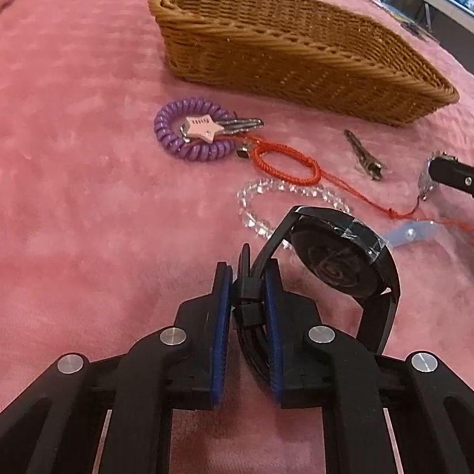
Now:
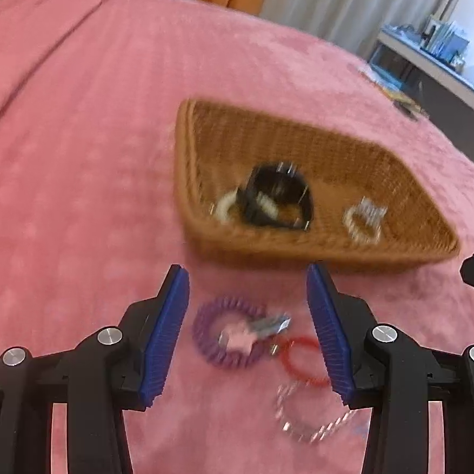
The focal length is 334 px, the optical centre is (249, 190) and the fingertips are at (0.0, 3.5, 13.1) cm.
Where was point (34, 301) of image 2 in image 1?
[8, 105]
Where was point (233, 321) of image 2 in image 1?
[196, 115]
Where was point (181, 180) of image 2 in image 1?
out of view
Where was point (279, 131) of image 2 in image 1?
out of view
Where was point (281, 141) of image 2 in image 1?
[269, 5]
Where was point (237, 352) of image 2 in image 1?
[197, 138]
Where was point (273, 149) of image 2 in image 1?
[261, 13]
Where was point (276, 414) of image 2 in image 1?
[241, 209]
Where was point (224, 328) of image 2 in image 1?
[185, 119]
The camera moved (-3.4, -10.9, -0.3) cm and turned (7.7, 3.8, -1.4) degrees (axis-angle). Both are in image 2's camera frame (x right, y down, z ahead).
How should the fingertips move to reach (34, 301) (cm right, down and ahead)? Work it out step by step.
In image 1: (8, 105)
Lens distortion: too large to triangulate
Depth by eye ~ 17.2 cm
Right of the camera ~ -13.7 cm
Down from the camera ~ 7.1 cm
From the fingertips = (right, down, depth) - fingertips = (-13.7, 7.1, 17.2) - (0.0, 3.5, 13.1) = (-13.7, 3.6, 4.1) cm
If I closed now, would that point be between the fingertips? no
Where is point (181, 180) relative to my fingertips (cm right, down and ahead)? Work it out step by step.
In image 1: out of view, so can't triangulate
Depth by eye ~ 22.6 cm
Right of the camera = (x - centre x) * depth / focal length = (181 - 249) * 22.6 / 334 = -4.6 cm
Down from the camera = (y - centre y) * depth / focal length = (180 - 190) * 22.6 / 334 = -0.7 cm
From the fingertips = (right, down, depth) - fingertips = (-4.6, -0.7, 22.6) - (0.0, 3.5, 13.1) = (-4.6, -4.2, 9.5) cm
If I closed now, would that point be between the fingertips? no
